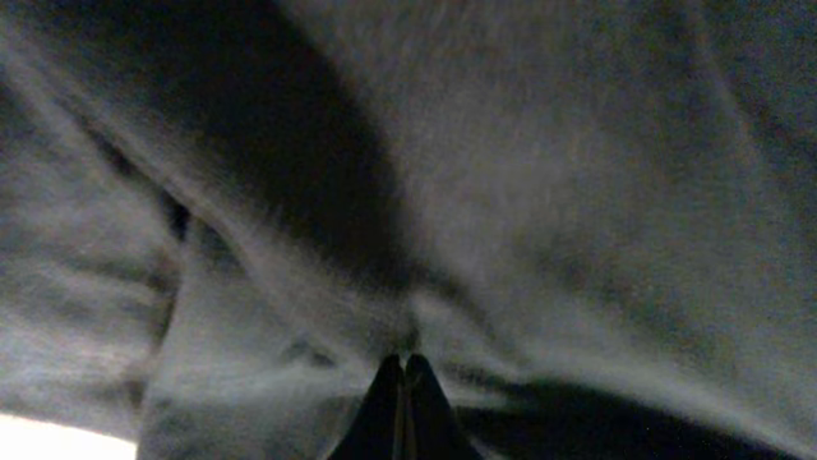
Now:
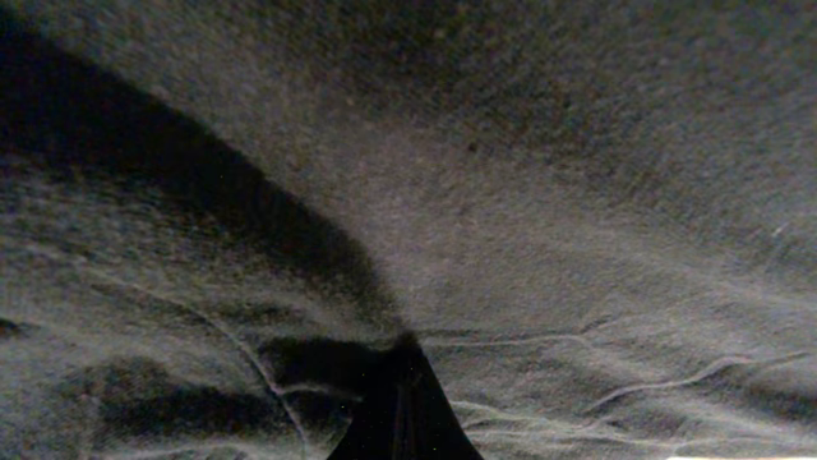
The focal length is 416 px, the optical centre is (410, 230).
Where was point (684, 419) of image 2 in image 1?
out of view
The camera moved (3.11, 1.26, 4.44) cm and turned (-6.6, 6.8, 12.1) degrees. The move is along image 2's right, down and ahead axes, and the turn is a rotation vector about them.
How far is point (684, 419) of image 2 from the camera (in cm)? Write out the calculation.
In image 1: out of view, so can't triangulate
Estimated depth ≈ 12.9 cm
